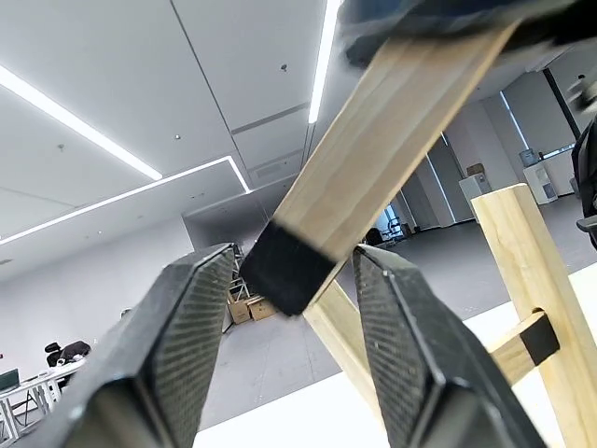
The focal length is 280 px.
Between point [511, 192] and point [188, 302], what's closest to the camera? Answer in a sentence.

Point [188, 302] is closest.

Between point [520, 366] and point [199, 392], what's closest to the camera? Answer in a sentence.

Point [199, 392] is closest.

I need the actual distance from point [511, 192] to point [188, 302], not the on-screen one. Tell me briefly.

Approximately 24.6 cm.

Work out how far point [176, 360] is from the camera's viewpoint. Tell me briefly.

6.2 cm, roughly.

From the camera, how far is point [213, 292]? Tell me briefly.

7.8 cm from the camera.

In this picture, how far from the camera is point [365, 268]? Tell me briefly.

Close to 7.8 cm.

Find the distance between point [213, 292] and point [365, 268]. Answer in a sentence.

The distance is about 4.3 cm.

